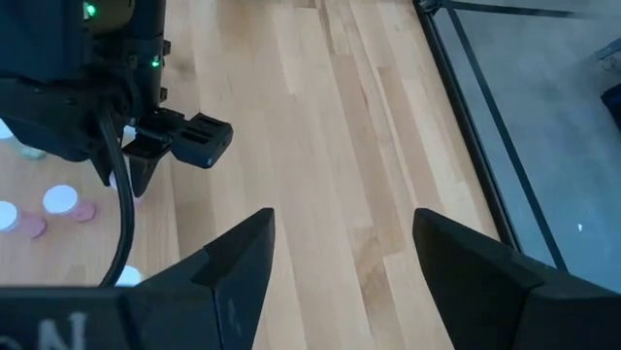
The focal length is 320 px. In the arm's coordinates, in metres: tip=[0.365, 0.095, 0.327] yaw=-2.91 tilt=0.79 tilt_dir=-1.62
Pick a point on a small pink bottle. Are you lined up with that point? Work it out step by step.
Small pink bottle: at (63, 203)
Spot straight below the gripper: (251, 282)
Offset right in the picture ≈ -0.187 m
Offset up in the picture ≈ 0.058 m
Picture right, in the arm's axes = (cos(yaw), sin(yaw)) = (cos(-2.91), sin(-2.91)) = (-0.973, -0.230)
Picture up, in the arm's axes = (-sin(yaw), cos(yaw)) = (0.230, -0.973)
Move = offset right × picture right + offset up × picture up = -0.187 × (-0.973, -0.230) + 0.058 × (0.230, -0.973) = (0.195, -0.013) m
New position = tip + move = (0.365, 0.095) + (0.195, -0.013) = (0.560, 0.082) m
Length of the move = √(0.195² + (-0.013)²) = 0.195 m
Lined up (within 0.02 m)? 0.195 ≥ 0.02, so no
